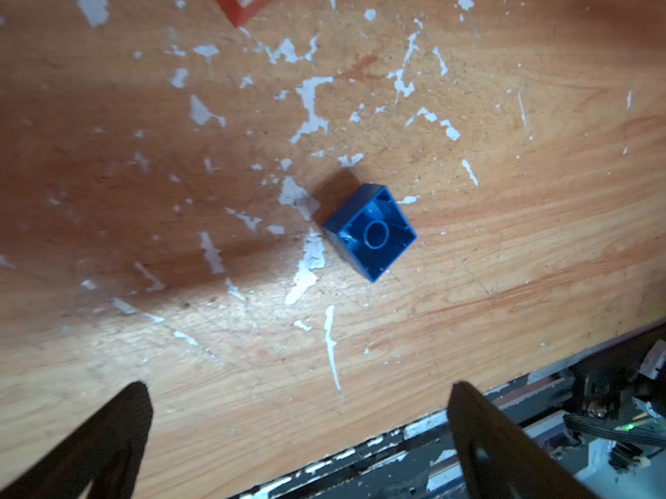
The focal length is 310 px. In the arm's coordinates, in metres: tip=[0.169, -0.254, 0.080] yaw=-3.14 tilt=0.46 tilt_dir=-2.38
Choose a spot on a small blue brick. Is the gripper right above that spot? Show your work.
Small blue brick: pixel (371, 233)
Where the gripper would land: (253, 309)
Offset right in the picture ~ 0.054 m
Offset up in the picture ~ 0.036 m
Picture right, in the arm's axes = (cos(yaw), sin(yaw)) = (cos(-3.14), sin(-3.14)) = (-1.000, -0.002)
Picture up, in the arm's axes = (-sin(yaw), cos(yaw)) = (0.002, -1.000)
Move = offset right * picture right + offset up * picture up = 0.054 * (-1.000, -0.002) + 0.036 * (0.002, -1.000) = (-0.054, -0.036) m
New position = tip + move = (0.169, -0.254) + (-0.054, -0.036) = (0.115, -0.290) m
Length of the move = sqrt((-0.054)**2 + (-0.036)**2) = 0.065 m
Lined up (within 0.02 m)? 0.065 >= 0.02, so no
